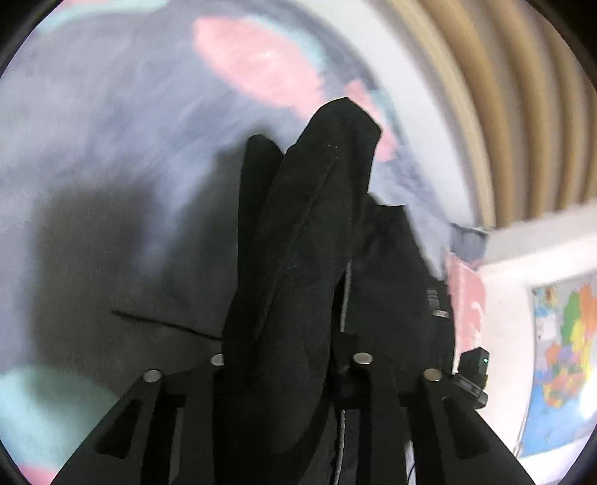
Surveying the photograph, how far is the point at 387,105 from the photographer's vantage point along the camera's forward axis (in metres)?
0.614

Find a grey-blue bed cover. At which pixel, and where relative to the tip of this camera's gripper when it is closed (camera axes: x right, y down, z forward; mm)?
[112,149], offset (-170, -133, 18)

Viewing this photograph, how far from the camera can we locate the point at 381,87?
56.3 cm

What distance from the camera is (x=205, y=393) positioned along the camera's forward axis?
0.064m

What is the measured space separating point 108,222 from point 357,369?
203 millimetres

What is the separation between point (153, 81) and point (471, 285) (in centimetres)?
117.5

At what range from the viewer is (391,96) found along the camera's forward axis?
1.902 ft

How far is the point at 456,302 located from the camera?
28.62 inches

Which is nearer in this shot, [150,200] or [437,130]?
[150,200]

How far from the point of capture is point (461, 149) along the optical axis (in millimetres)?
636

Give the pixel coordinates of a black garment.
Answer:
[299,243]

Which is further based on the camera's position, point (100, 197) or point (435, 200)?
point (435, 200)

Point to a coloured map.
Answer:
(567, 354)

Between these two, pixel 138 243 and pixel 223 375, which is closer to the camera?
pixel 223 375

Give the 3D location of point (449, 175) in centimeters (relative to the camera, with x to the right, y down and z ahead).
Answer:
(64.0, -33.0, 76.5)

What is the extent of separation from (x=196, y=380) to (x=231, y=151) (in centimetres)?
25.3

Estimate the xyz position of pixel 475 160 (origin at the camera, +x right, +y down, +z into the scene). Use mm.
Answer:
(710, -369, 644)

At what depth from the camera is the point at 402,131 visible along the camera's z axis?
68.4 centimetres

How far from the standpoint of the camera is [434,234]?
0.839 m

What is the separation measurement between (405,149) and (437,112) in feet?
0.668
